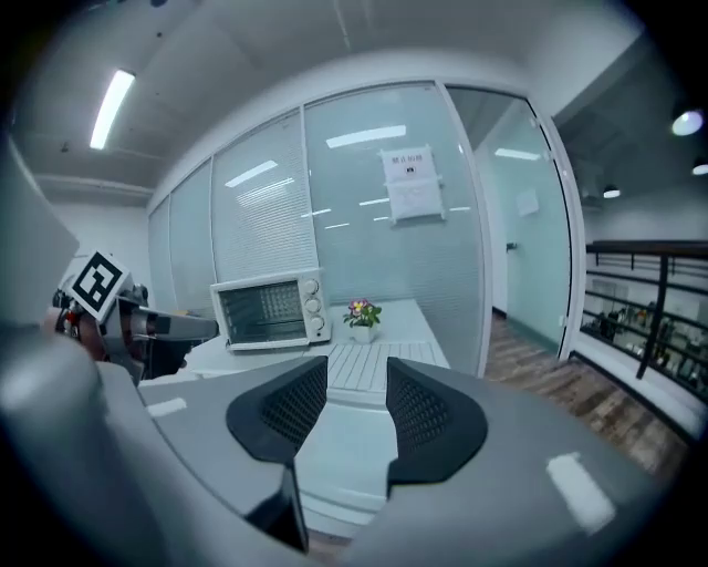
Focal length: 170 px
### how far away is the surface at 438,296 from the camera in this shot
38.5in

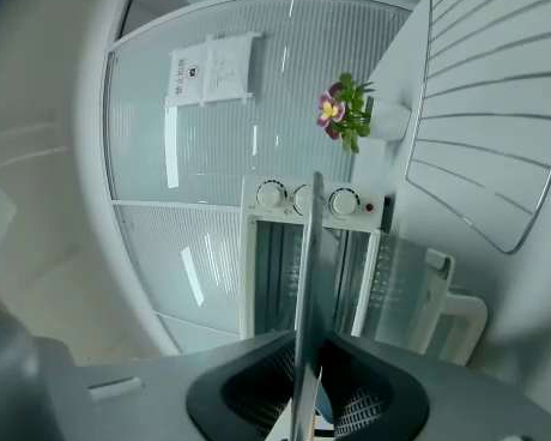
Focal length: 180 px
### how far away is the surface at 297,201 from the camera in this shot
11.3in

